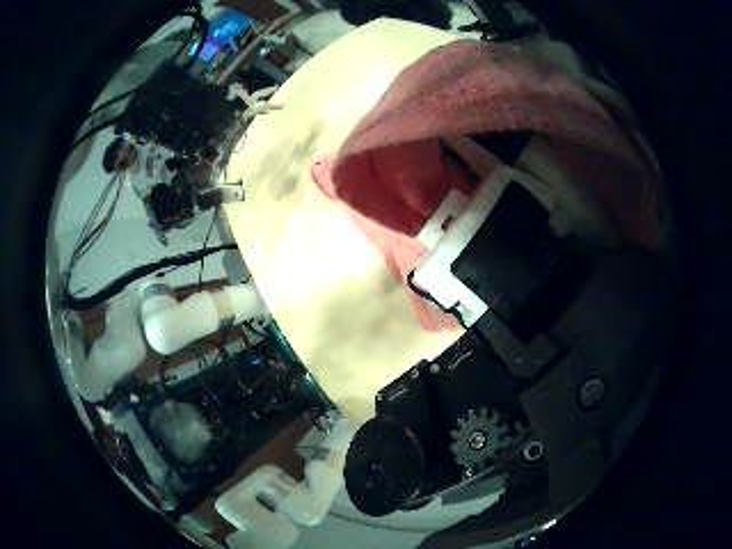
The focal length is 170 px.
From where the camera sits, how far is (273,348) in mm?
485

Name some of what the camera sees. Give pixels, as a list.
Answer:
- garment (492, 104)

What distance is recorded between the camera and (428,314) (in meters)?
0.23

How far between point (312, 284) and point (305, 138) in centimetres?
29.1

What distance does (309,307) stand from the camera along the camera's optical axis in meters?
0.33

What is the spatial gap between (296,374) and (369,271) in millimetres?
405

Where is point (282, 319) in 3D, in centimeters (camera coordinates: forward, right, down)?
(36.7, -18.0, 11.3)

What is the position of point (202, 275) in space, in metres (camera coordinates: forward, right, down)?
(1.241, -1.477, 0.054)

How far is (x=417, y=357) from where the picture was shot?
0.25m

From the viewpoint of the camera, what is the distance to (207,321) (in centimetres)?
27.1

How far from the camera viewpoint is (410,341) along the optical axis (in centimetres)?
25.2

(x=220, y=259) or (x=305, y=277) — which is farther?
(x=220, y=259)

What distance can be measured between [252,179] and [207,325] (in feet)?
1.18

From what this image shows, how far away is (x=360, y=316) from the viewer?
28.2 centimetres

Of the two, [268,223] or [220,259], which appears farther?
[220,259]

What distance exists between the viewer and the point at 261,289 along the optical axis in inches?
15.15

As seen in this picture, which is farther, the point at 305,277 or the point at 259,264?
the point at 259,264

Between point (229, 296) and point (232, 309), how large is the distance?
0.03m
